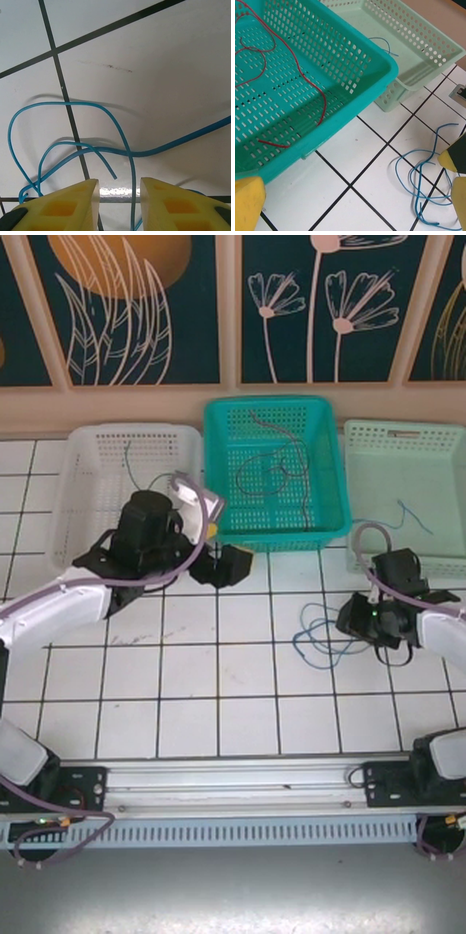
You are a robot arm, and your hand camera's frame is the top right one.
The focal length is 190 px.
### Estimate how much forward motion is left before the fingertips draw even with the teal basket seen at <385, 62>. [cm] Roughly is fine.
Approximately 22 cm.

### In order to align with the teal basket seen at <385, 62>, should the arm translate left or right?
Right.

